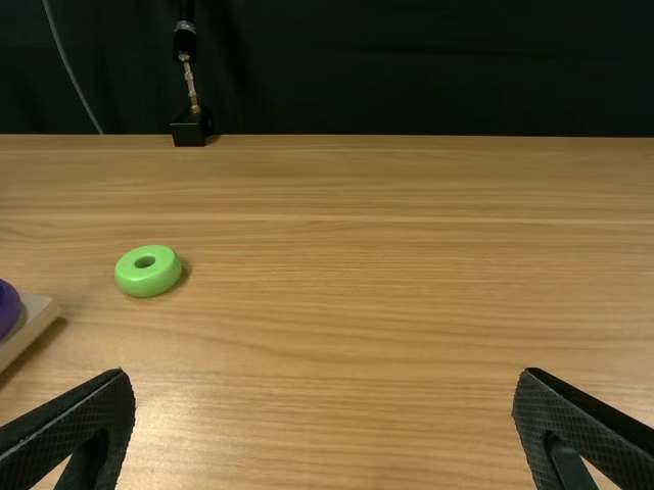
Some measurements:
Measured from the camera, the point at column 141, row 47 is 66 cm away.
In this photo, of the point at column 544, row 244 and the point at column 37, row 112, the one closer to the camera is the point at column 544, row 244.
Given the point at column 520, row 168 and the point at column 445, row 374, the farther one from the lens is the point at column 520, row 168.
From where the picture was taken, the point at column 113, row 396 is about 9 cm away.
The point at column 539, row 68 has a depth from the camera of 60 cm.
A straight line from the point at column 520, row 168 to the point at column 113, row 396 would be 53 cm long.
